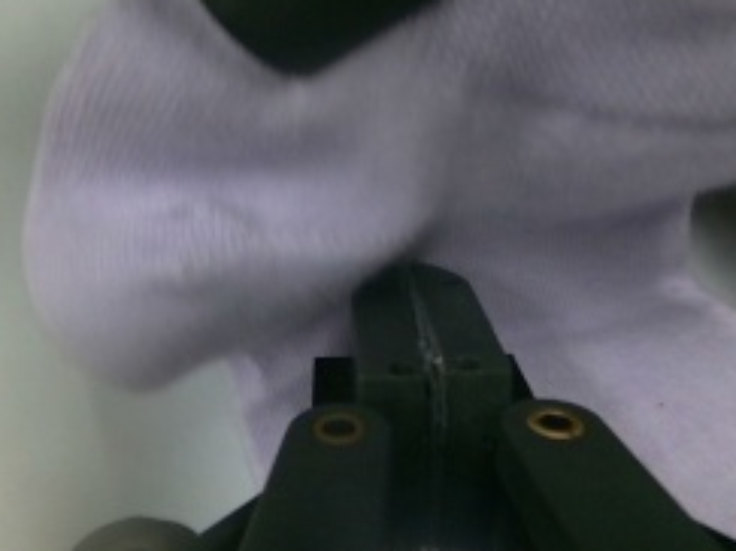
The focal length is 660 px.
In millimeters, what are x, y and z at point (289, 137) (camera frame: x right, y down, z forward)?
(-9, -17, 79)

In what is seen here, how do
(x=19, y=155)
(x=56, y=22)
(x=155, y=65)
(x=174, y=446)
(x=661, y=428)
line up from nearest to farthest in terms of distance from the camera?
(x=155, y=65) → (x=661, y=428) → (x=174, y=446) → (x=19, y=155) → (x=56, y=22)

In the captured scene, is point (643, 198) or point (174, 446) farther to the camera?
point (174, 446)

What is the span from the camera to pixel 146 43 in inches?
2.78

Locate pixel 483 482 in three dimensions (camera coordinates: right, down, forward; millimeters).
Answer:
(12, 22, 71)

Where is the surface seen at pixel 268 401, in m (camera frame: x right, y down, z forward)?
(-0.016, 0.020, 0.105)

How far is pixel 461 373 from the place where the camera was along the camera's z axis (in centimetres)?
6.9

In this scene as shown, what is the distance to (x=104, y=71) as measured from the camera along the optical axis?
0.072 m

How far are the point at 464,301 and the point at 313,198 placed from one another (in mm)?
23

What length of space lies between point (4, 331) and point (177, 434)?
44 millimetres

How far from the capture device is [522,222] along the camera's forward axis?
8.7 centimetres

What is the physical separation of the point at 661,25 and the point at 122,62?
58 millimetres

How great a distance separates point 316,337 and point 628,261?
0.048m

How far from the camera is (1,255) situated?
0.449 feet

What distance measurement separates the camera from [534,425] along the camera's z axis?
62mm

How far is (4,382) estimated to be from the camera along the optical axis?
0.122 m

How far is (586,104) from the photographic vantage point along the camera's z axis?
7.9cm

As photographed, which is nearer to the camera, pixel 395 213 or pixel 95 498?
pixel 395 213

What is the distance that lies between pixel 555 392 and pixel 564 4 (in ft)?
0.175

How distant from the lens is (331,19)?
6.2cm

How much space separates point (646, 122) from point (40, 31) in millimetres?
158

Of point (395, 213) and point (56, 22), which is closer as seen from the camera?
point (395, 213)

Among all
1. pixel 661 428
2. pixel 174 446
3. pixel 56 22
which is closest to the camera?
pixel 661 428
